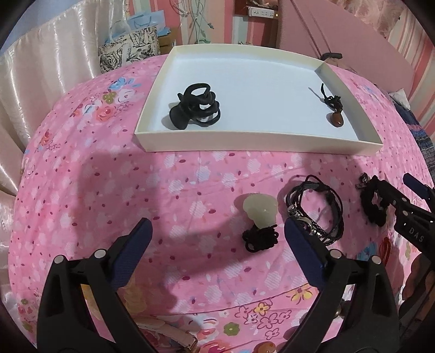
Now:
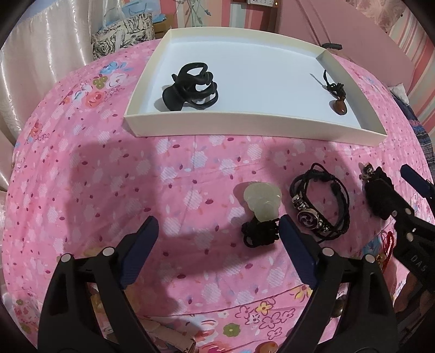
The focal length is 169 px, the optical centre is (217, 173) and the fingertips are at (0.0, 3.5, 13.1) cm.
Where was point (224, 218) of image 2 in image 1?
[225, 226]
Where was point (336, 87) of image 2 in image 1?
[333, 100]
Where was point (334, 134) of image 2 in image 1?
[330, 147]
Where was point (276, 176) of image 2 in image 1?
[273, 188]
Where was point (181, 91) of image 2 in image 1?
[187, 110]
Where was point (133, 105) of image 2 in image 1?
[142, 123]
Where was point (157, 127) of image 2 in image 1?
[165, 143]
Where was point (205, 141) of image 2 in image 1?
[209, 157]
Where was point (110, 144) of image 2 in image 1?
[121, 158]
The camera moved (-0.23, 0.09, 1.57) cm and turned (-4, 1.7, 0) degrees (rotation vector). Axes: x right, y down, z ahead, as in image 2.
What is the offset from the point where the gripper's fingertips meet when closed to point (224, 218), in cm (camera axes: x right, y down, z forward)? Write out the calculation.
In image 1: (225, 226)
Lens distortion: small
With the camera's turn undone = (225, 226) rotated by (4, -1.7, 0) degrees = (220, 213)
Disparity in y = 213 - 218 = -5 px, too small to triangulate
Depth by eye ≈ 12.7 cm
Right of the camera = (x - centre x) * depth / focal length = (224 - 217) * 12.7 / 169 = 0.5 cm
Down from the camera = (y - centre y) * depth / focal length = (218 - 173) * 12.7 / 169 = 3.4 cm
Offset = (right, down, depth) - fingertips = (0.5, 3.4, 12.7) - (0.0, 3.5, 13.1) = (0.5, -0.1, -0.4) cm
Would the fingertips close on that exact spot? yes
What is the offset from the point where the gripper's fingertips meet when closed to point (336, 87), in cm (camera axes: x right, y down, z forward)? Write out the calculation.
In image 1: (333, 100)
Lens distortion: too large to triangulate
Depth by eye ≈ 19.2 cm
Right of the camera ≈ 18.9 cm
Down from the camera ≈ -13.6 cm
Offset = (right, down, depth) - fingertips = (18.9, -13.6, 19.2) - (0.0, 3.5, 13.1) = (18.9, -17.1, 6.1) cm
Would the fingertips close on that exact spot? no
